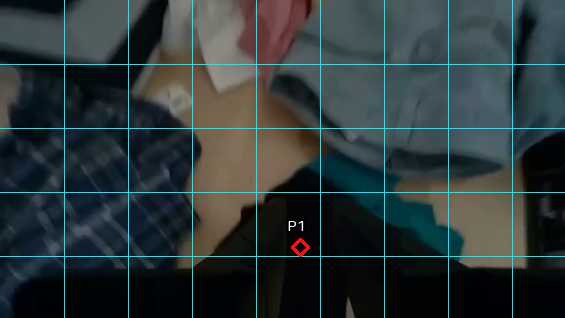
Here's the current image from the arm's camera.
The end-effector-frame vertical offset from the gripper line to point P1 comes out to 134 millimeters down.
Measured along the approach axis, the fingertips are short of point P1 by 158 millimeters.
